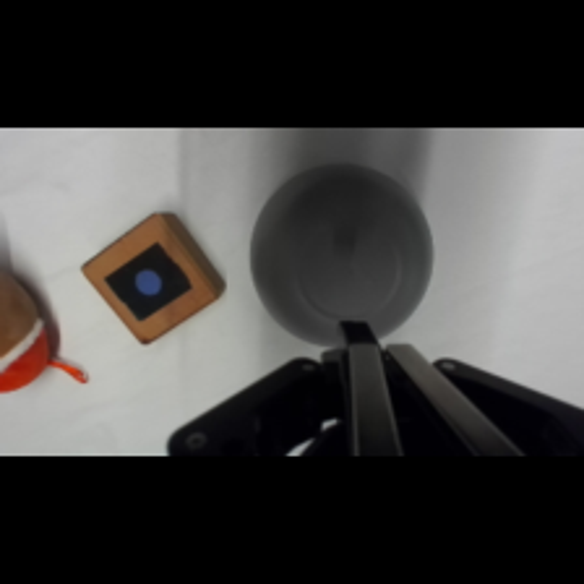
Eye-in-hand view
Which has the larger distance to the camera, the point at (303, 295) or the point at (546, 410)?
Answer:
the point at (303, 295)
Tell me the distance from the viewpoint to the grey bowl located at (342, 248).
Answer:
~24.9 centimetres
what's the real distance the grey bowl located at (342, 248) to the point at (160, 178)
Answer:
~18.5 centimetres
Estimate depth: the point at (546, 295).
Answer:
~32.6 centimetres
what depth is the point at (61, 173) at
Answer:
~29.3 centimetres
